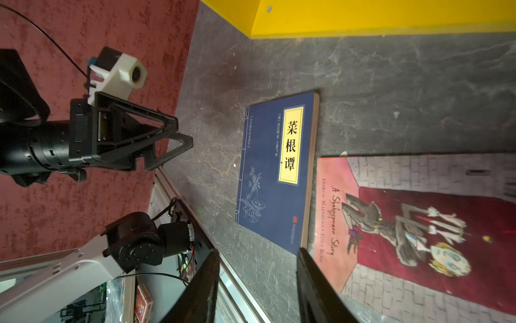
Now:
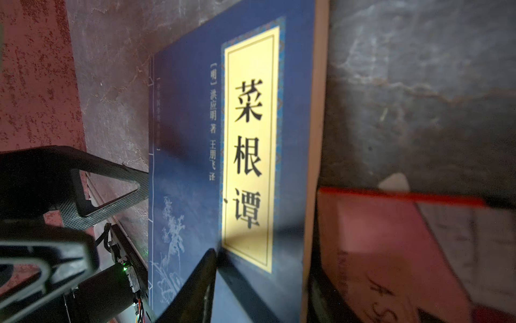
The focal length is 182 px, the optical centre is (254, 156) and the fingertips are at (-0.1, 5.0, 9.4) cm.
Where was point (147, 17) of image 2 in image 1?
[249, 84]
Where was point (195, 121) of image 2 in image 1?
[269, 134]
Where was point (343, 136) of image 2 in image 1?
[329, 139]
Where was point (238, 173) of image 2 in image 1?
[287, 151]
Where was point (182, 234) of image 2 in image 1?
[259, 180]
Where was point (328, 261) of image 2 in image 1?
[318, 183]
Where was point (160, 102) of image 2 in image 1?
[251, 126]
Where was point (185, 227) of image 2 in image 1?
[261, 177]
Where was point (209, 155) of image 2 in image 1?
[275, 146]
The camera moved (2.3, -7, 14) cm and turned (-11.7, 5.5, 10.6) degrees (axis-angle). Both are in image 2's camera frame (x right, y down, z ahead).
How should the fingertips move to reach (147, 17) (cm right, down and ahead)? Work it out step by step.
Same point in image 1: (249, 84)
Lens distortion: small
Corrected for the turn = (249, 84) rotated by (11.7, -5.5, -10.6) degrees = (211, 40)
Parallax in x = 211 - 147 = 64 px
Pixels from centre = 211 - 254 = -43 px
Depth = (focal length × move right - pixels from centre × move ahead) / parallax = (182 × 2.3 - (-43) × 14) / 64 = (418.6 - (-602)) / 64 = 1020.6 / 64 = 15.9 cm
Right of the camera ≈ -9.4 cm
Down from the camera ≈ -11.4 cm
From the fingertips = (right, down, depth) - fingertips = (-9.4, -11.4, 15.9) - (-0.1, 5.0, 9.4) = (-9.3, -16.4, 6.5) cm
Would closing now pinch that exact spot? no
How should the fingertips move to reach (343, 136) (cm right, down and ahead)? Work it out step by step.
Same point in image 1: (329, 139)
Lens distortion: small
Corrected for the turn = (329, 139) rotated by (11.7, -5.5, -10.6) degrees = (304, 89)
Parallax in y = 89 - 136 = -47 px
Pixels from centre = 89 - 156 = -67 px
Depth = (focal length × move down - pixels from centre × move ahead) / parallax = (182 × (-7) - (-67) × 14) / (-47) = (-1274 - (-938)) / (-47) = -336 / (-47) = 7.1 cm
Right of the camera = (x - centre x) × depth / focal length = (343 - 254) × 7.1 / 182 = 3.5 cm
Down from the camera = (y - centre y) × depth / focal length = (136 - 156) × 7.1 / 182 = -0.8 cm
From the fingertips = (right, down, depth) - fingertips = (3.5, -0.8, 7.1) - (-0.1, 5.0, 9.4) = (3.6, -5.8, -2.3) cm
Would closing now pinch that exact spot? no
